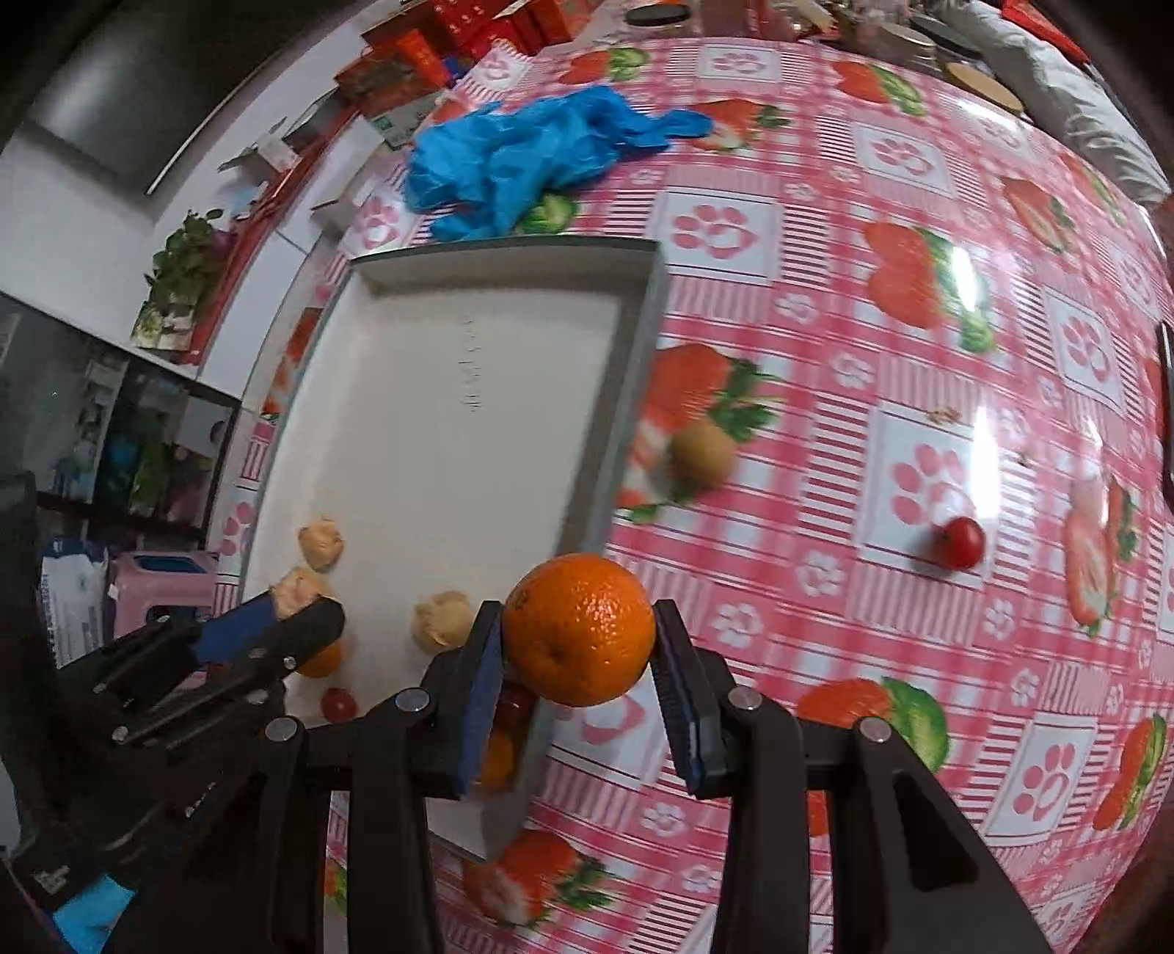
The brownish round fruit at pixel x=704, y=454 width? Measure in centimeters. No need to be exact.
3 cm.
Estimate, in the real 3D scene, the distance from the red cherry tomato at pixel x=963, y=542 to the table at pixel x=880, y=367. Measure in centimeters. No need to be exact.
9 cm.
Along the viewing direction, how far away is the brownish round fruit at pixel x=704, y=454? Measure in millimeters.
171 mm.
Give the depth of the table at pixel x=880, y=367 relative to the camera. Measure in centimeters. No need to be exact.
17 cm.
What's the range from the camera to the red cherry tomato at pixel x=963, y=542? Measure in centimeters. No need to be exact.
13 cm.
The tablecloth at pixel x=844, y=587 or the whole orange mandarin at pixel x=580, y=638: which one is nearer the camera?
The whole orange mandarin.
